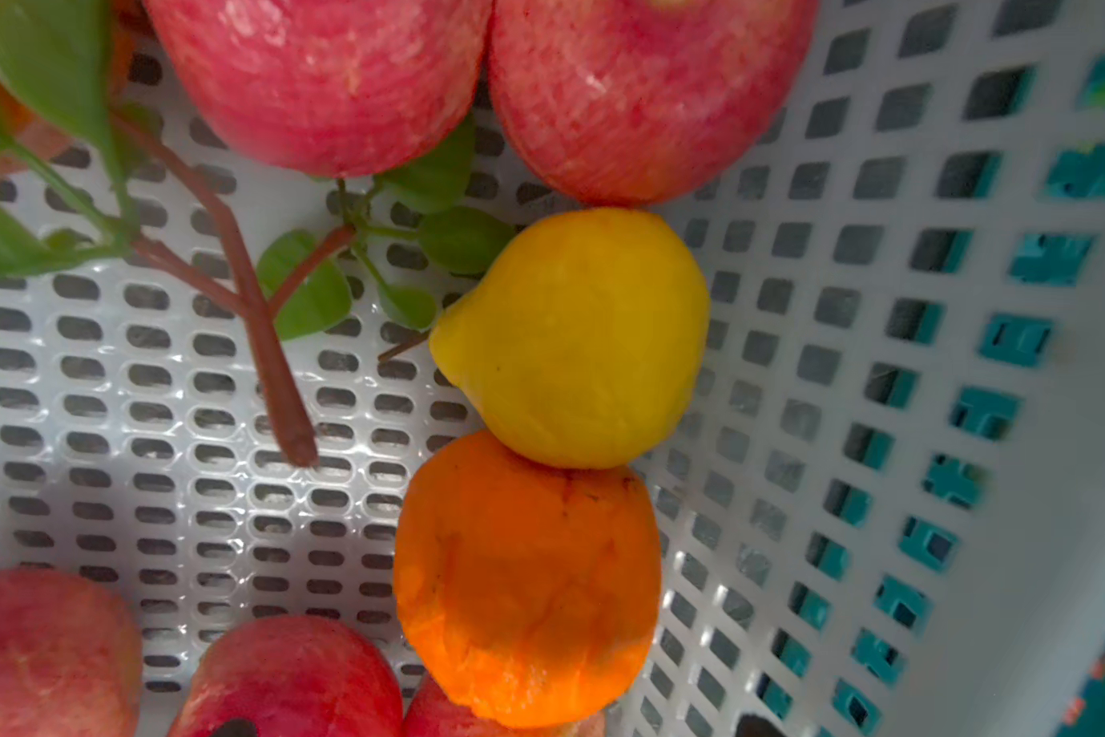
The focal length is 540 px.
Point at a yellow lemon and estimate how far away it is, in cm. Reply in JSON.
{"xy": [574, 334], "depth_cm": 10.2}
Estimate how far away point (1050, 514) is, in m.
0.074
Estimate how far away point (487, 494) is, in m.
0.114
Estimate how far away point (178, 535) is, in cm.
15.8
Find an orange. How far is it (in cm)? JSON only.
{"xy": [526, 579], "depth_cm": 10.7}
